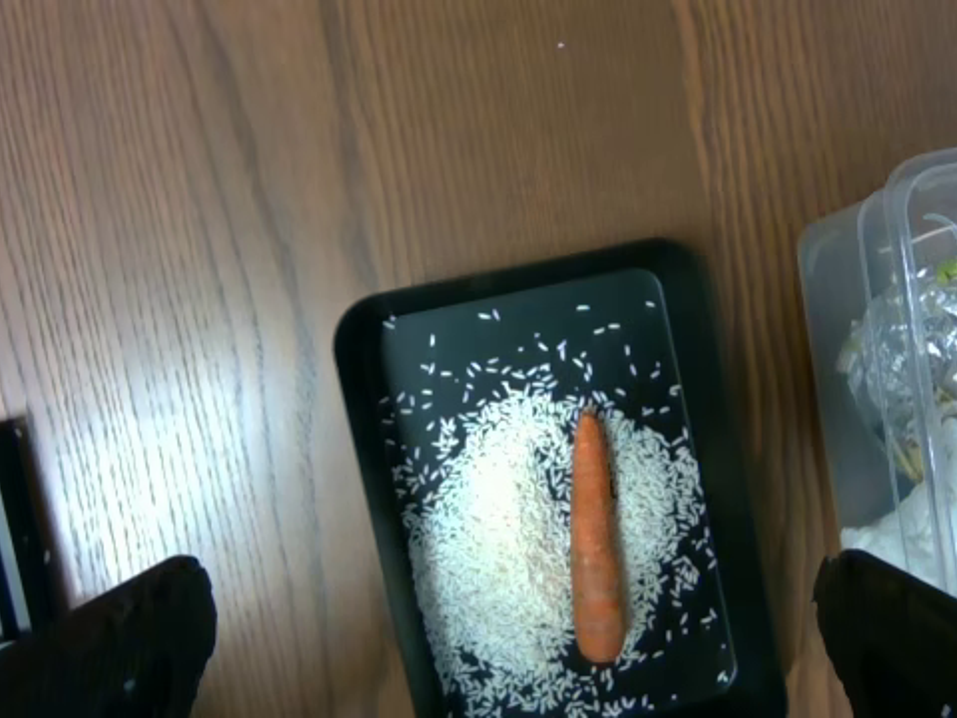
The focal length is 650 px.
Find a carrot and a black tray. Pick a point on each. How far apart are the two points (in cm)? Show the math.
Carrot: at (593, 539), depth ≈ 34.7 cm
Black tray: at (637, 282), depth ≈ 36.1 cm
Difference across the image ≈ 14.2 cm
Depth difference = 36.1 - 34.7 = 1.4 cm
Total distance = √(difference across the image² + depth difference²) = √(14.2² + 1.4²) = 14.3 cm
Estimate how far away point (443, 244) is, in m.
0.355
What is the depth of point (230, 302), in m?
0.346
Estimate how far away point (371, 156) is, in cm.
35.1
